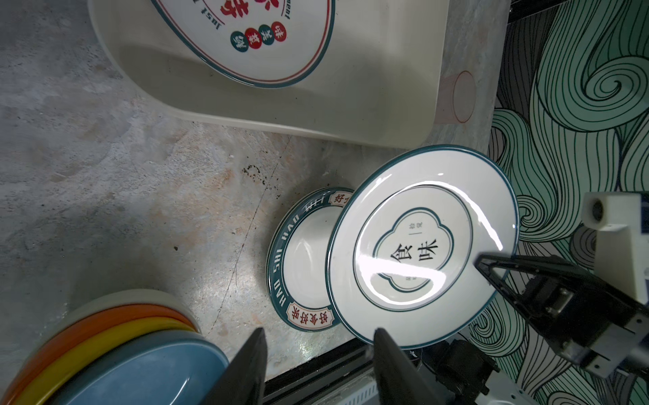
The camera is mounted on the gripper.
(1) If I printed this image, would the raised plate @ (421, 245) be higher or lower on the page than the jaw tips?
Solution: In the image, the raised plate @ (421, 245) appears higher than the jaw tips.
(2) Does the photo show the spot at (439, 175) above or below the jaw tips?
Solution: In the photo, the spot at (439, 175) is above the jaw tips.
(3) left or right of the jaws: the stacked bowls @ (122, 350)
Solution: That's left.
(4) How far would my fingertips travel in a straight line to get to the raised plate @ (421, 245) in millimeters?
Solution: About 171 millimeters.
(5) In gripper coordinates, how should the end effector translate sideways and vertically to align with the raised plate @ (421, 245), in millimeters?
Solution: It's 105 millimeters right and 47 millimeters down in the gripper's frame.
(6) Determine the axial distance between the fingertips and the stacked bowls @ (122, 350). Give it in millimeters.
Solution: 29 millimeters along the approach axis.
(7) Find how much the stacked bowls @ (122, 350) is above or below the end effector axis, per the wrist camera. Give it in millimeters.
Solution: Go 49 millimeters down.
